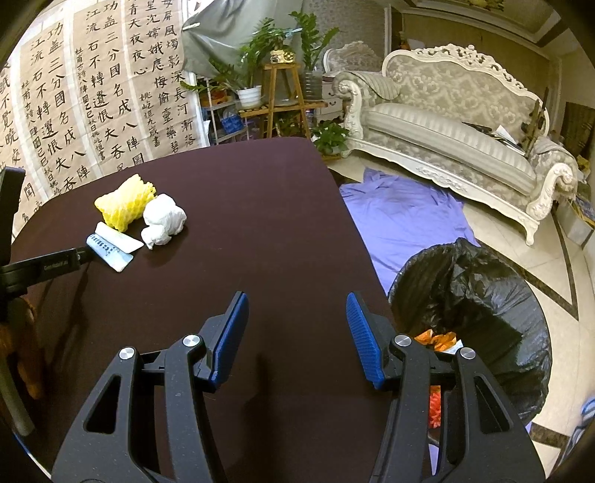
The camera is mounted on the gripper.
The actual distance between the spot at pixel 102,244 and the spot at pixel 250,127 is close to 159.7 centimetres.
From the lens, the spot at pixel 370,327 is about 8.6 centimetres away.
Of the spot at pixel 414,71 and the spot at pixel 264,187, the camera is closer to the spot at pixel 264,187.
Depth-wise, of the spot at pixel 250,127 and the spot at pixel 300,67, the nearer is the spot at pixel 300,67.
The spot at pixel 255,55 sits 96.2 centimetres from the camera.
The camera is separated from the spot at pixel 102,244 by 17.7 centimetres.
The distance of the spot at pixel 300,67 from the spot at pixel 414,71 is about 109.8 centimetres.
